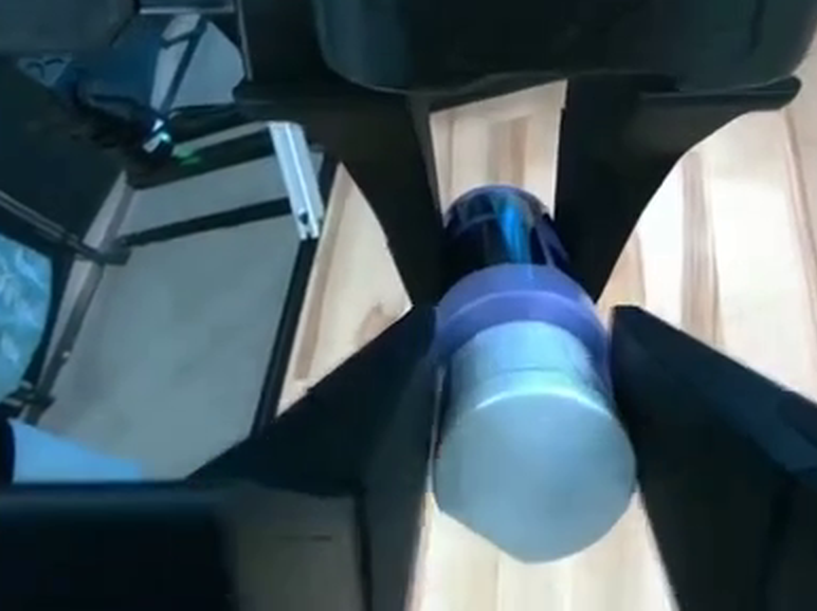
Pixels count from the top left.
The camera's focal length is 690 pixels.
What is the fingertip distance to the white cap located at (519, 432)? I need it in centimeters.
2.2 cm.
